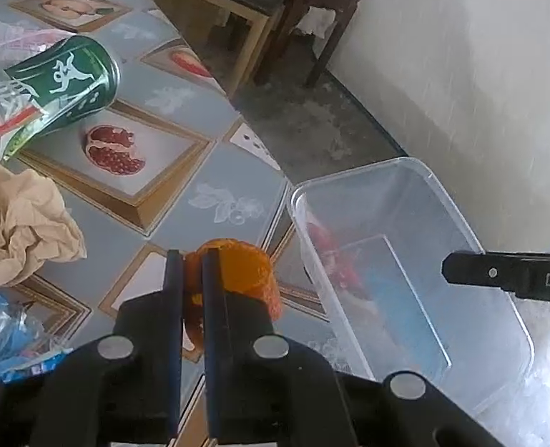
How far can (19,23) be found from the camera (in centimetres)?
41.3

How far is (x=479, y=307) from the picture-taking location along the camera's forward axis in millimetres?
250

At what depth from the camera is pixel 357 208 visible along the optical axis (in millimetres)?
290

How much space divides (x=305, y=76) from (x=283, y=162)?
2.260 ft

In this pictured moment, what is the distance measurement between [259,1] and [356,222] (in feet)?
3.160

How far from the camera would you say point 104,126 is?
0.354 m

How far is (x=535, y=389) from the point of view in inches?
43.38

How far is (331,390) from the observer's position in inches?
2.84

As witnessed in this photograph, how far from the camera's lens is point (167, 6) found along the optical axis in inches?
58.06

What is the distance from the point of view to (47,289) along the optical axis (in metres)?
0.234

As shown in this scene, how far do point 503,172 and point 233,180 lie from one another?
1.327 meters

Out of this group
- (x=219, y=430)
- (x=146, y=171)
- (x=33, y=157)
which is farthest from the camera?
(x=146, y=171)

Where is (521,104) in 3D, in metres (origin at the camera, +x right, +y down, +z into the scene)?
(0.864, -0.361, 1.305)

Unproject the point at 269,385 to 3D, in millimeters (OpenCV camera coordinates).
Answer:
(0, 30, 77)

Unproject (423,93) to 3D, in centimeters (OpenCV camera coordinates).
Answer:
(59.1, -48.0, 159.4)

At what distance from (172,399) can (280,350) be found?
0.023 metres

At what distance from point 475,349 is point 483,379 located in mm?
20

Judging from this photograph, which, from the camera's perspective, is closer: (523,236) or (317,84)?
(523,236)

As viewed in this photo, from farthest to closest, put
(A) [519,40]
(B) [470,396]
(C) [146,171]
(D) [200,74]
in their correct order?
(A) [519,40]
(D) [200,74]
(C) [146,171]
(B) [470,396]

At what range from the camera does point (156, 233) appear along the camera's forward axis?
303 millimetres

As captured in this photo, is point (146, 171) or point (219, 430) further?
point (146, 171)

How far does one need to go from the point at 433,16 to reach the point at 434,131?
0.451 metres

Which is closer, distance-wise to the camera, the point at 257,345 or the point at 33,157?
the point at 257,345
